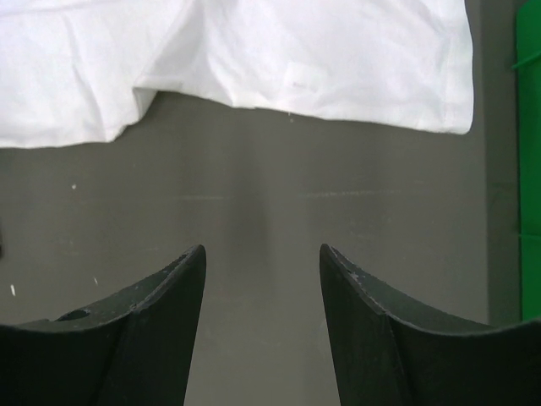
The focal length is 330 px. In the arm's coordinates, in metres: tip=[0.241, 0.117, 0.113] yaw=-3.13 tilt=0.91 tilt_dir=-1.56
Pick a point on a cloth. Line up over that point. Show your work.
Cloth: at (85, 63)
Spot straight below the gripper: (263, 237)
Gap right in the picture ≈ -0.132 m
Gap up in the picture ≈ 0.126 m
Picture right, in the arm's axes = (cos(yaw), sin(yaw)) = (cos(-3.13), sin(-3.13)) = (-1.000, -0.012)
Picture up, in the arm's axes = (-sin(yaw), cos(yaw)) = (0.012, -1.000)
Move = gap right × picture right + gap up × picture up = -0.132 × (-1.000, -0.012) + 0.126 × (0.012, -1.000) = (0.134, -0.124) m
New position = tip + move = (0.241, 0.117) + (0.134, -0.124) = (0.375, -0.007) m
Length of the move = √(0.134² + (-0.124)²) = 0.183 m
Lined up already (within 0.02 m)? 0.183 ≥ 0.02, so no
